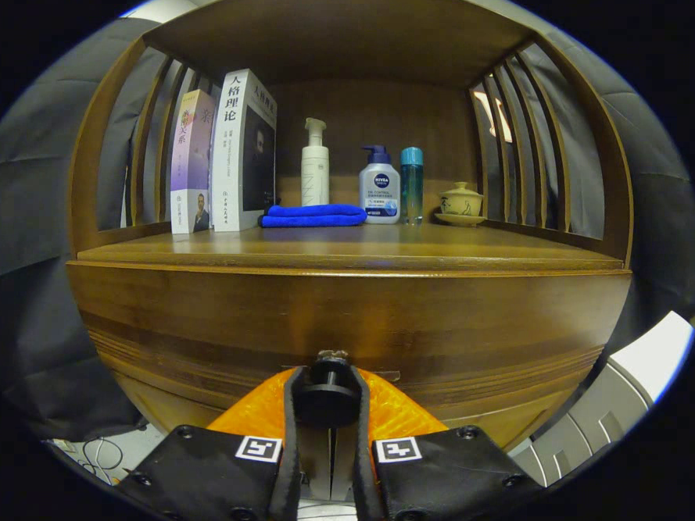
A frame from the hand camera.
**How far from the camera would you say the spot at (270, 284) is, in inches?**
That's 5.5 inches.

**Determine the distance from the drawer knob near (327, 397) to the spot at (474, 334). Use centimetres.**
The distance is about 9.8 centimetres.

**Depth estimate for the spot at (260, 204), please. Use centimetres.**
That's 35.4 centimetres.

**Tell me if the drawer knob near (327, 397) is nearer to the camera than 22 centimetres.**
yes

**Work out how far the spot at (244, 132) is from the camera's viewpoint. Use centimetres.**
It's about 26.5 centimetres away.

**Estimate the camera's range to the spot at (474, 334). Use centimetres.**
It's 14.1 centimetres away.

